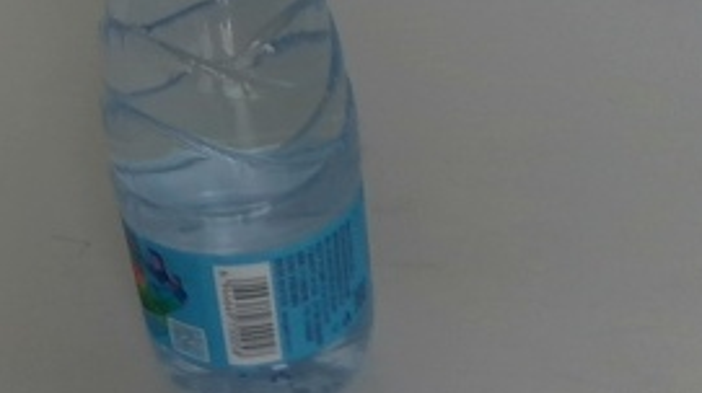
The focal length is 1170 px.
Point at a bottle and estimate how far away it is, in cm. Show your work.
Location: (229, 91)
Endpoints: (105, 113), (346, 75)
Size in the image = √((346 − 105)² + (113 − 75)²) = 244 px
True size ≈ 5.8 cm
Depth = focal length × true size / size in the image = 1170 × 5.8 / 244 = 27.8 cm
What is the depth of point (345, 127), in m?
0.29
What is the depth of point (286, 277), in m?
0.29
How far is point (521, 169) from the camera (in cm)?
39.8
